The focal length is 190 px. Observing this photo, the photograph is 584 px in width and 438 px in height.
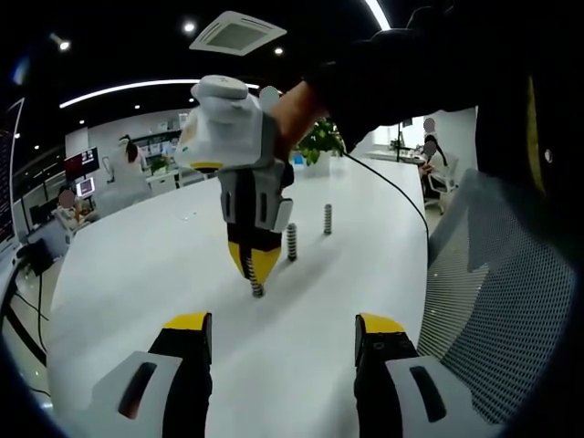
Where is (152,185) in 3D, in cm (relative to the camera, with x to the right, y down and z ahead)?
(-203.4, -60.7, 235.0)

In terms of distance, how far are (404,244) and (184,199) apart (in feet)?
2.669

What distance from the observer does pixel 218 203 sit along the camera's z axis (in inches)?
25.05

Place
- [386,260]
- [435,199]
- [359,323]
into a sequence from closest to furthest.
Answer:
[359,323], [386,260], [435,199]

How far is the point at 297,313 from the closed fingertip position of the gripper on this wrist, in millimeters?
95

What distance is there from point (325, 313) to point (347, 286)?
53 millimetres

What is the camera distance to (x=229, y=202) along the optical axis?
0.672ft

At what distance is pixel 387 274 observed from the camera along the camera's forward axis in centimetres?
24.4

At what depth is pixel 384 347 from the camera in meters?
0.070

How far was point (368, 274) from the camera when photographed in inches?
9.89

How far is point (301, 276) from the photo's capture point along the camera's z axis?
0.261 meters

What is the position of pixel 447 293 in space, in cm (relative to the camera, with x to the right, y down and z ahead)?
(21.2, 8.9, 17.9)

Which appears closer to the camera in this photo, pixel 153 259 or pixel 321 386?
pixel 321 386

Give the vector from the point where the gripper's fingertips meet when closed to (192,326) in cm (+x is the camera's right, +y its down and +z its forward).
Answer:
(-4.9, -1.1, -4.0)

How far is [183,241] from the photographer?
384mm

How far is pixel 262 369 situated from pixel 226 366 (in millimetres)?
34

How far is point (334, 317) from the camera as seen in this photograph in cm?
19.1

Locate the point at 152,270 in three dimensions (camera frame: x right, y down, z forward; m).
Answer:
(-0.244, 0.081, 0.281)

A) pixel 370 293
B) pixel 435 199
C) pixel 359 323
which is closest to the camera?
pixel 359 323

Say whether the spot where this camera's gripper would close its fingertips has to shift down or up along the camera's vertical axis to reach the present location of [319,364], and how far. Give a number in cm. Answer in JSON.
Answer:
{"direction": "down", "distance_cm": 6.6}

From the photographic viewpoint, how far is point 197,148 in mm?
119

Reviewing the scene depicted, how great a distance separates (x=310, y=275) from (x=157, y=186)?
3008 millimetres

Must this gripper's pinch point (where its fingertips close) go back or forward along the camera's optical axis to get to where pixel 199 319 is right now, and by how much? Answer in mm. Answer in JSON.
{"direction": "back", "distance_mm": 30}

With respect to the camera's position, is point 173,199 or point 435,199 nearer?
point 173,199

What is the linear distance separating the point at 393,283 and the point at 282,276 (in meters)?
0.156

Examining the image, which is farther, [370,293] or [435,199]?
[435,199]

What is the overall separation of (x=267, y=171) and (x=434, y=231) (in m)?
0.349
